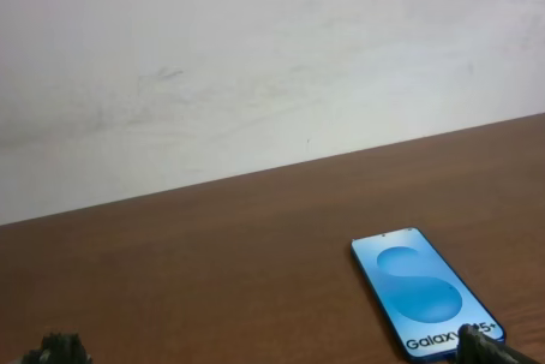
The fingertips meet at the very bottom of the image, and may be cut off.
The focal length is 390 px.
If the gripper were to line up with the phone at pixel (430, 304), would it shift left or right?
Right

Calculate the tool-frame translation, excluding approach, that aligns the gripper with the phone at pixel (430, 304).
0.129 meters to the right, 0.134 meters down

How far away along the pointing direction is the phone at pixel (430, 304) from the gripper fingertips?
0.186 meters

